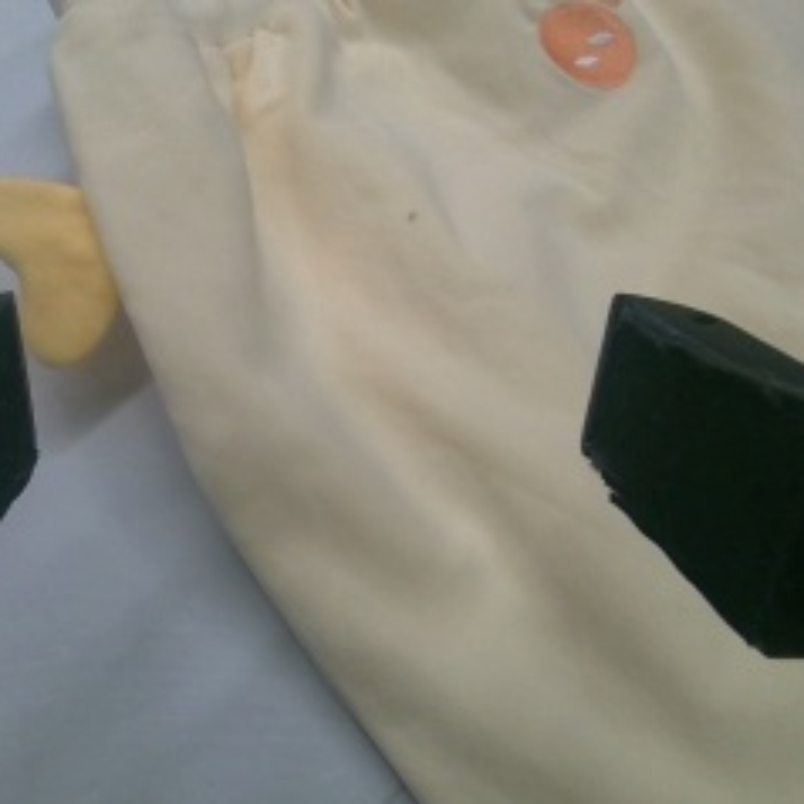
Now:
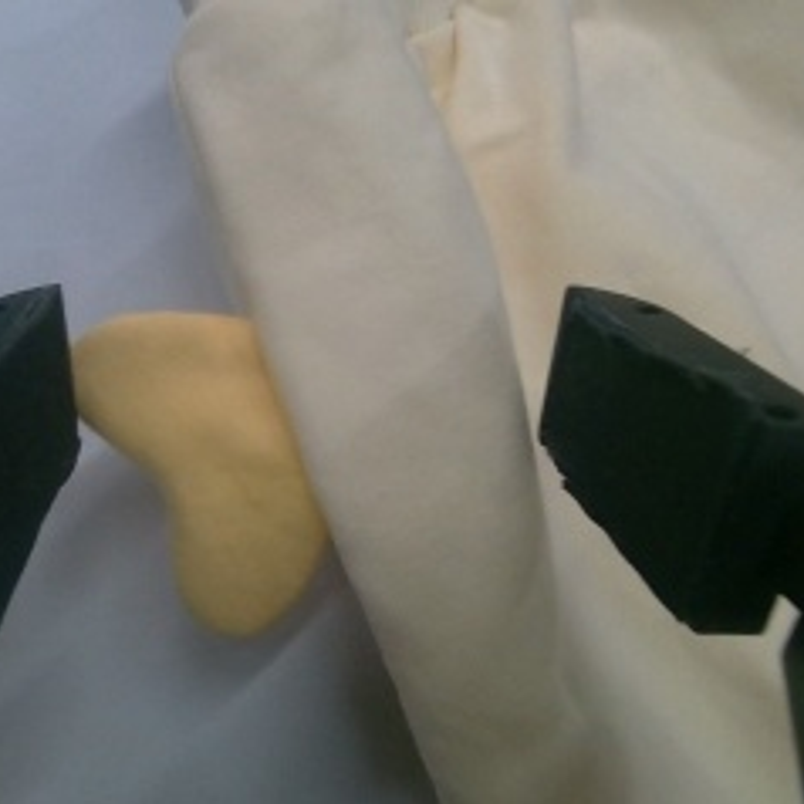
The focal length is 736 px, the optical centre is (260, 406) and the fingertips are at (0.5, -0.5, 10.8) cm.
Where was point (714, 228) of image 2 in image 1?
[425, 160]
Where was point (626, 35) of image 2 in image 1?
[382, 49]
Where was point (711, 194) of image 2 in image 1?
[428, 142]
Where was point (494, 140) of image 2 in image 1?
[269, 105]
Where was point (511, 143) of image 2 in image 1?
[278, 107]
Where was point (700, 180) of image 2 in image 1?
[422, 134]
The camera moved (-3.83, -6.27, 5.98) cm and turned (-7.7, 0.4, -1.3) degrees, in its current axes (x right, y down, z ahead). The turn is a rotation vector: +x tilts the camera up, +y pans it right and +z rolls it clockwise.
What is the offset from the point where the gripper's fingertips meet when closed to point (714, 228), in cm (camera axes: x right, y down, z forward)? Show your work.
Match in image 1: (425, 160)
Lens distortion: small
Without the rotation = (425, 160) rotated by (7.7, -0.4, 1.3) degrees = (436, 49)
Parallax in x = 436 − 714 = -278 px
Pixels from centre = 436 − 260 = 176 px
Depth = (focal length × move right − pixels from centre × move ahead) ÷ parallax = (736 × (-3.83) − 176 × 5.98) ÷ (-278) = (-2818.88 − 1052.48) ÷ (-278) = -3871.36 ÷ (-278) = 13.9 cm
Right of the camera = (x − centre x) × depth ÷ focal length = (714 − 260) × 13.9 ÷ 736 = 8.6 cm
Down from the camera = (y − centre y) × depth ÷ focal length = (228 − 406) × 13.9 ÷ 736 = -3.4 cm
Offset = (right, down, depth) − fingertips = (8.6, -3.4, 13.9) − (0.5, -0.5, 10.8) = (8.1, -2.9, 3.1) cm
Between the fingers? no
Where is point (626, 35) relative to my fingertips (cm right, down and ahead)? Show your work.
Match in image 1: (382, 49)
Lens distortion: small
Without the rotation = (382, 49) rotated by (7.7, -0.4, 1.3) degrees = (396, -79)
Parallax in x = 396 − 626 = -230 px
Pixels from centre = 396 − 260 = 136 px
Depth = (focal length × move right − pixels from centre × move ahead) ÷ parallax = (736 × (-3.83) − 136 × 5.98) ÷ (-230) = (-2818.88 − 813.28) ÷ (-230) = -3632.16 ÷ (-230) = 15.8 cm
Right of the camera = (x − centre x) × depth ÷ focal length = (626 − 260) × 15.8 ÷ 736 = 7.9 cm
Down from the camera = (y − centre y) × depth ÷ focal length = (35 − 406) × 15.8 ÷ 736 = -8.0 cm
Offset = (right, down, depth) − fingertips = (7.9, -8.0, 15.8) − (0.5, -0.5, 10.8) = (7.4, -7.5, 5.0) cm
Between the fingers? no
